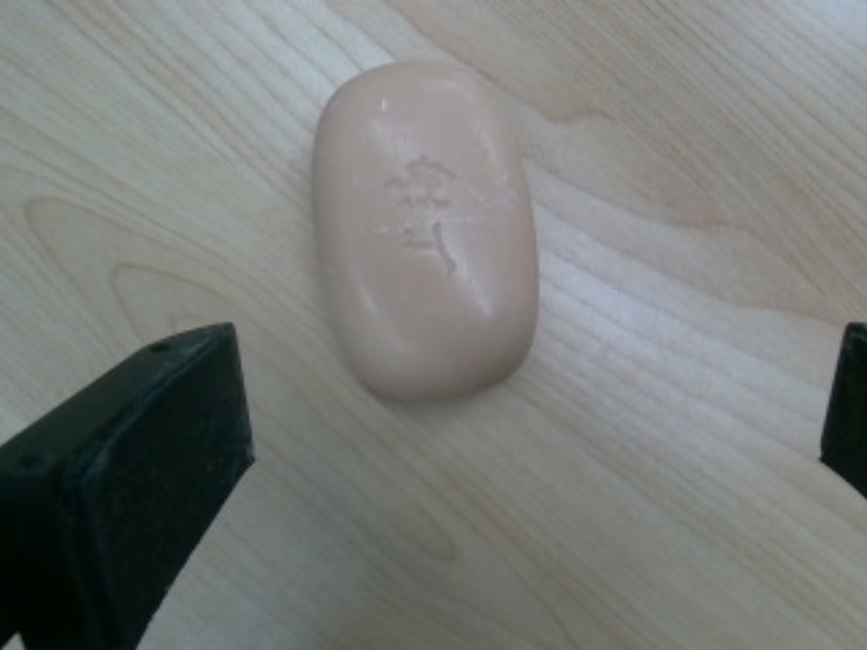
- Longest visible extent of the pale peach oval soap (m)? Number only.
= 0.088
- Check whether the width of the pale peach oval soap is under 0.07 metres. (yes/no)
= Yes
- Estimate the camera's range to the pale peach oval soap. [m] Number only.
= 0.148
